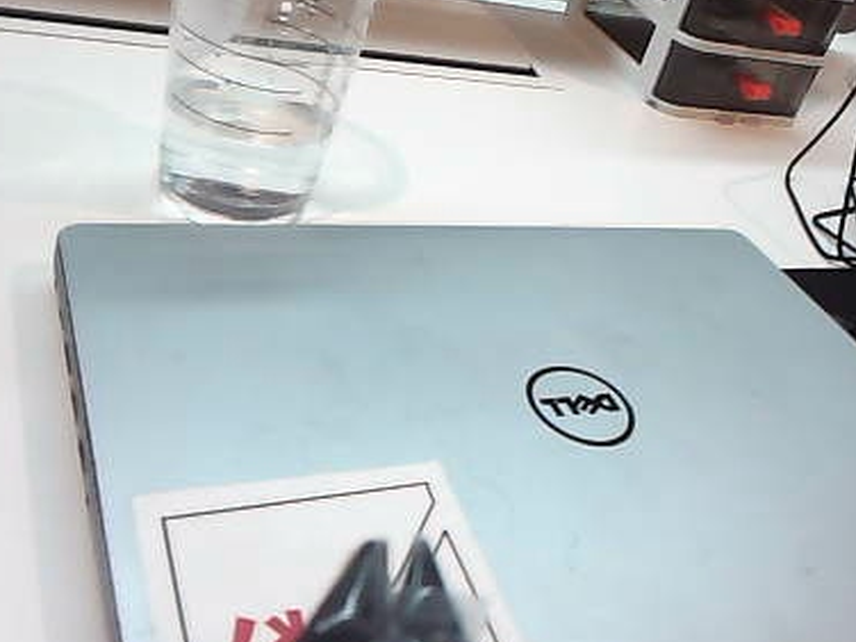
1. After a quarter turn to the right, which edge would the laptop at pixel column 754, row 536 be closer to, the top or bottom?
Bottom
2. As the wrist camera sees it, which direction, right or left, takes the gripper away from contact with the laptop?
Left
